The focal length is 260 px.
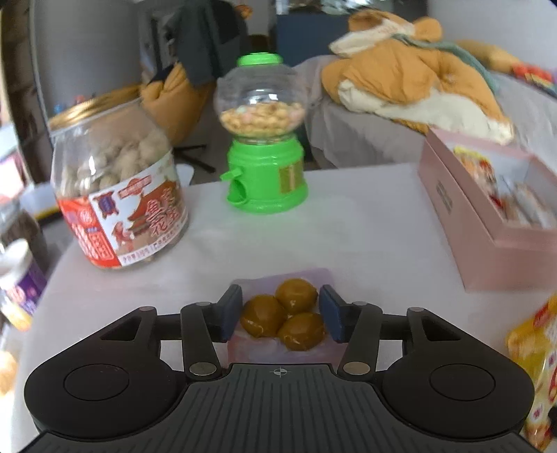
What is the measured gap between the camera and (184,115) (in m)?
1.17

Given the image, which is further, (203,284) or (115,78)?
(115,78)

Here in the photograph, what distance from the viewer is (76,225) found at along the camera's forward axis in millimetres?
164

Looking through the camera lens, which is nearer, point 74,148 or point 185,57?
point 74,148

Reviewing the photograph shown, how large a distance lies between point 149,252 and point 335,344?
0.524 feet

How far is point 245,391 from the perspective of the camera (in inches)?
2.06

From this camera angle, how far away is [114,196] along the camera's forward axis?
160 millimetres

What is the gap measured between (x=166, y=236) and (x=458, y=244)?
248 millimetres

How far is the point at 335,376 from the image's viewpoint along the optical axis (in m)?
0.06

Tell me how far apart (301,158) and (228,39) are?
109.6cm

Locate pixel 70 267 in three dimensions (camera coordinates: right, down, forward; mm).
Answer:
(-210, 37, 198)

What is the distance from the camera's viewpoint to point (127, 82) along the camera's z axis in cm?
275.6

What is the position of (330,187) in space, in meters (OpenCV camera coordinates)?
(0.057, -0.048, 0.285)

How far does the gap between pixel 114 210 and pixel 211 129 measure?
2.25 metres

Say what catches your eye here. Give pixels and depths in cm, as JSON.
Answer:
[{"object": "green candy dispenser", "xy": [263, 139], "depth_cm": 22.4}, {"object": "peanut jar", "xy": [118, 188], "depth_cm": 16.0}]

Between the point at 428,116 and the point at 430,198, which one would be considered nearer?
the point at 430,198

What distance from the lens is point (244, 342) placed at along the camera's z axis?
0.471 ft

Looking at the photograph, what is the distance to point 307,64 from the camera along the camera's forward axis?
3.651 ft
